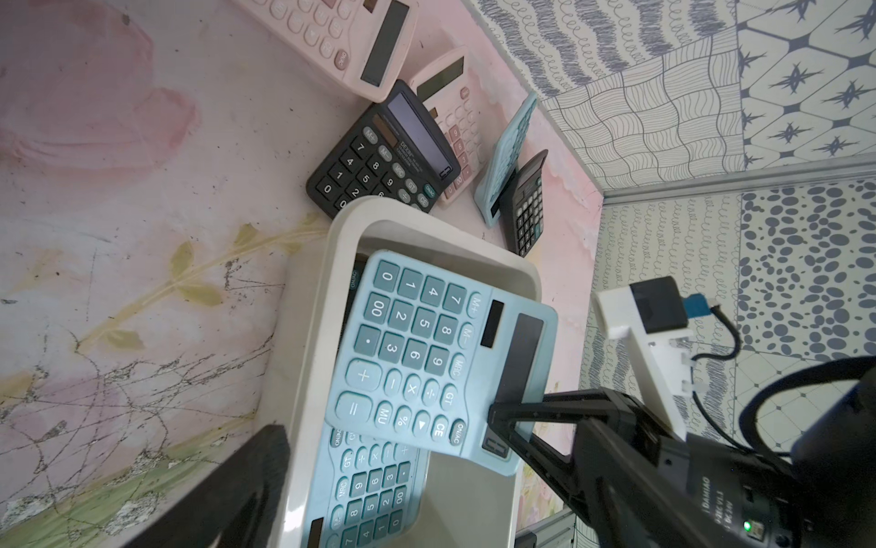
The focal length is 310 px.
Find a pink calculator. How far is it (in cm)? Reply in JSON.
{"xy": [439, 84], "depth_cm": 35.3}
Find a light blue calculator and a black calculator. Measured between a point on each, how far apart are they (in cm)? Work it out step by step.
Light blue calculator: at (448, 343), depth ≈ 22.1 cm
Black calculator: at (393, 158), depth ≈ 32.3 cm
Difference in the image plane ≈ 16.6 cm
Depth difference = 32.3 - 22.1 = 10.2 cm
Total distance = √(difference in the image plane² + depth difference²) = √(16.6² + 10.2²) = 19.5 cm
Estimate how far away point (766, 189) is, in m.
0.648
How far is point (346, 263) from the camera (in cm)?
15.8
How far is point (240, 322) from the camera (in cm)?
25.3
